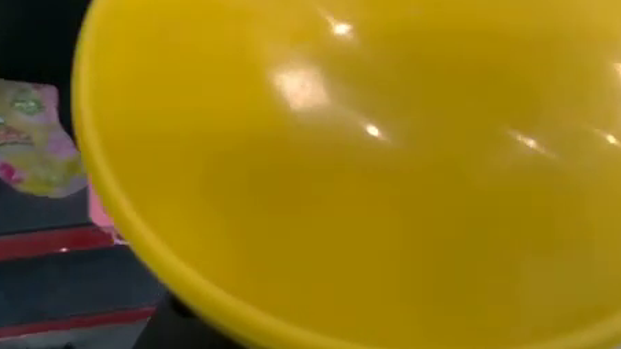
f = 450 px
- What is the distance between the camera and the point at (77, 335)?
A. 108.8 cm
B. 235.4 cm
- A
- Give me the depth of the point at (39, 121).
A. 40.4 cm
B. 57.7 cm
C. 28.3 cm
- B
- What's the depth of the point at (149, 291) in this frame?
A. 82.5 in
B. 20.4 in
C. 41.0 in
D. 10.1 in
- C
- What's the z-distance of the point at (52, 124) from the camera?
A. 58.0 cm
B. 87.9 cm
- A
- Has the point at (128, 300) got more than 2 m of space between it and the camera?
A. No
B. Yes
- A
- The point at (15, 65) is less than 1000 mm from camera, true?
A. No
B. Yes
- B
